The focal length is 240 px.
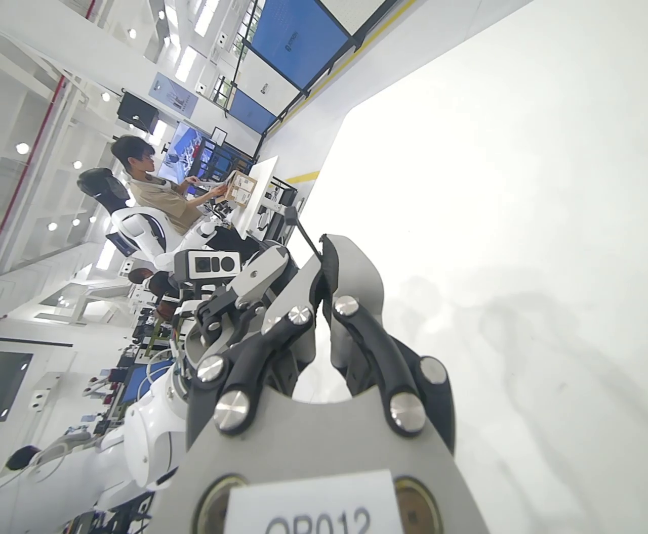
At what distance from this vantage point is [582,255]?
171 millimetres

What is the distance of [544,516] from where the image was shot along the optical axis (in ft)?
0.459

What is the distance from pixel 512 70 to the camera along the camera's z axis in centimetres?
27.1

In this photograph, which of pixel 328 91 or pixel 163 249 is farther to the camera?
pixel 328 91

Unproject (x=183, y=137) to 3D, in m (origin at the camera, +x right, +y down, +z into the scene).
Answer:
(-2.407, -1.920, 3.752)

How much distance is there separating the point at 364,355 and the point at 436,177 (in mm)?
294

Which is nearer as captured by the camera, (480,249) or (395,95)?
(480,249)

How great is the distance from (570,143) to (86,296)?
235.75 inches

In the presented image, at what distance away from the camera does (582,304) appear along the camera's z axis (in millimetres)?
162

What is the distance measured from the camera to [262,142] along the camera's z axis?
4.589 meters

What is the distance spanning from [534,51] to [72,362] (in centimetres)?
626.0

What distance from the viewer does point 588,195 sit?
179 mm

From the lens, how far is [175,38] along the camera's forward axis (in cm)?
405.4

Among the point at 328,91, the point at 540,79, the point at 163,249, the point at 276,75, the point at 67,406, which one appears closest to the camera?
the point at 540,79

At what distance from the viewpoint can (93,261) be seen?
429.8 centimetres

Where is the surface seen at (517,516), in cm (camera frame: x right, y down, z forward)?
(12.5, 17.5, 14.8)

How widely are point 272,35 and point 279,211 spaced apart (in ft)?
8.553

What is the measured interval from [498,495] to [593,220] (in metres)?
0.212

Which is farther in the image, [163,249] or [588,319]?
[163,249]

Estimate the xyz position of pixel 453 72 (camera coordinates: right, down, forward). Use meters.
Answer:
(0.191, -0.275, 0.348)

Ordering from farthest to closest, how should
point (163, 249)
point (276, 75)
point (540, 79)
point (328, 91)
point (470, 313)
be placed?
point (276, 75)
point (328, 91)
point (163, 249)
point (540, 79)
point (470, 313)

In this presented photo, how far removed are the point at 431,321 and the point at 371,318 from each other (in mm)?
188

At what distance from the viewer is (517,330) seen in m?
0.185
